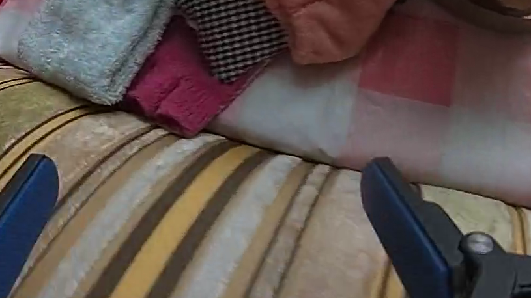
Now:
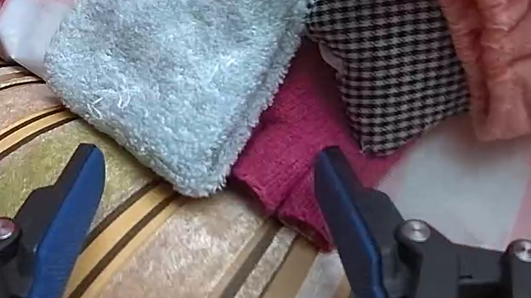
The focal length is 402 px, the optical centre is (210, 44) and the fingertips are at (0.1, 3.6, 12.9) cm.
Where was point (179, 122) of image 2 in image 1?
[92, 58]
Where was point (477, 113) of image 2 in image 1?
[292, 44]
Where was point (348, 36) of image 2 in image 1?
[193, 2]
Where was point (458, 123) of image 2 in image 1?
[289, 59]
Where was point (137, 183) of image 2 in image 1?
[69, 106]
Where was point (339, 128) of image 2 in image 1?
[199, 66]
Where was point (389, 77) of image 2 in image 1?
[223, 26]
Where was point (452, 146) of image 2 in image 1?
[285, 73]
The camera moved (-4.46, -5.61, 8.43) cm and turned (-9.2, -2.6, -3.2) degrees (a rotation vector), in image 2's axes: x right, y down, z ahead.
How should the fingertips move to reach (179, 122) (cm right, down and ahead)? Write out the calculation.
In image 1: (92, 58)
Lens distortion: small
Without the rotation = (92, 58) rotated by (9.2, 2.6, 3.2) degrees = (112, -13)
Disparity in y = -13 - 122 = -135 px
Pixels from centre = -13 - 44 = -57 px
Depth = (focal length × move down - pixels from centre × move ahead) / disparity = (402 × (-5.61) - (-57) × 8.43) / (-135) = (-2255.22 - (-480.51)) / (-135) = -1774.71 / (-135) = 13.1 cm
Right of the camera = (x - centre x) × depth / focal length = (179 - 210) × 13.1 / 402 = -1.0 cm
Down from the camera = (y - centre y) × depth / focal length = (122 - 44) × 13.1 / 402 = 2.5 cm
Offset = (right, down, depth) - fingertips = (-1.0, 2.5, 13.1) - (0.1, 3.6, 12.9) = (-1.1, -1.1, 0.2) cm
If I closed now, would that point be between the fingertips? maybe
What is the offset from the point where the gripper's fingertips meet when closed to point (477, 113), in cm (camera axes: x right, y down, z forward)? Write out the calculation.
In image 1: (292, 44)
Lens distortion: too large to triangulate
Estimated depth ≈ 12.4 cm
Right of the camera ≈ 10.0 cm
Down from the camera ≈ 2.6 cm
Offset = (right, down, depth) - fingertips = (10.0, 2.6, 12.4) - (0.1, 3.6, 12.9) = (9.9, -1.0, -0.5) cm
If I closed now, would that point be between the fingertips? no
